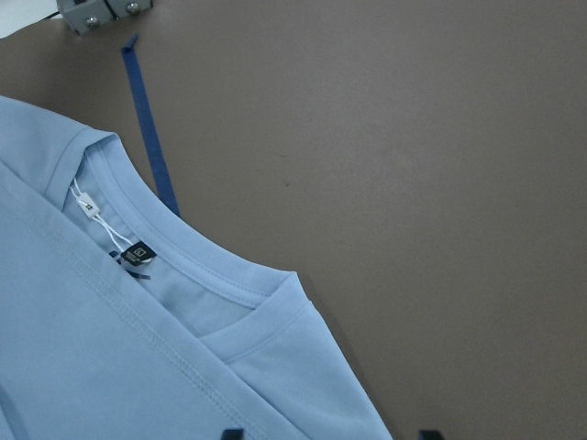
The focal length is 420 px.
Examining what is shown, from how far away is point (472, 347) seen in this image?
21.7 cm

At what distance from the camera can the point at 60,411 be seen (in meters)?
0.227

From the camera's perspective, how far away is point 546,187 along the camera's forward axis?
0.812 ft

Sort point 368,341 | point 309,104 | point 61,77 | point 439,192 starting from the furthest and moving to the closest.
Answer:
1. point 61,77
2. point 309,104
3. point 439,192
4. point 368,341

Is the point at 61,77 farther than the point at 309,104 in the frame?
Yes

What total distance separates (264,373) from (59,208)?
0.173 m

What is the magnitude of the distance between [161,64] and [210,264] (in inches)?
6.46

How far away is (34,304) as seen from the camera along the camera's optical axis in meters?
0.252

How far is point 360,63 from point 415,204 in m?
0.113

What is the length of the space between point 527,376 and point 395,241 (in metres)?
0.093

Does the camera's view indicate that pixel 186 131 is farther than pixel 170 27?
No

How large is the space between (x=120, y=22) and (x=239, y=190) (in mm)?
184

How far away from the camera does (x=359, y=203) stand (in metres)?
0.256

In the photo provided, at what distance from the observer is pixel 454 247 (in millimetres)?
240

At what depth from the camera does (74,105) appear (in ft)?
1.017

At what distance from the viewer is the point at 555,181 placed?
0.815 ft

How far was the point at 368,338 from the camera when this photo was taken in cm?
22.5

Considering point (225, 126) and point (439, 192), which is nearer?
point (439, 192)

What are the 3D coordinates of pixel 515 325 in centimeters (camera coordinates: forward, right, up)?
(22.0, 11.5, -5.6)

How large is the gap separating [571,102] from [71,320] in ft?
1.095

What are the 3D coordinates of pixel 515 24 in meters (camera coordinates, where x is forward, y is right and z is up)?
(0.296, 0.154, 0.136)

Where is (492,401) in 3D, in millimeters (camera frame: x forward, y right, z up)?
(207, 97, -89)

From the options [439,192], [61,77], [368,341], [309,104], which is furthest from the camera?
[61,77]
